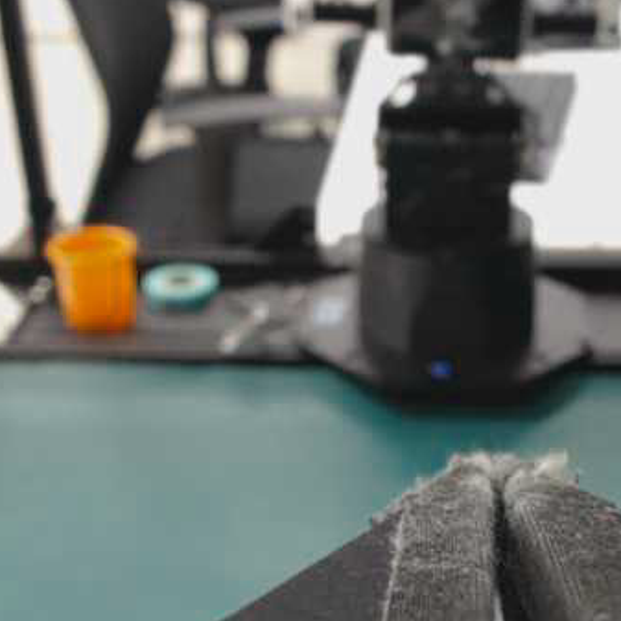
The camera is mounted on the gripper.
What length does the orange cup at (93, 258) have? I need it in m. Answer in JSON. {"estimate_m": 0.075}
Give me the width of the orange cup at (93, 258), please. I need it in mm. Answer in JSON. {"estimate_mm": 51}
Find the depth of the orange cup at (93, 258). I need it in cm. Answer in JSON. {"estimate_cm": 78.1}
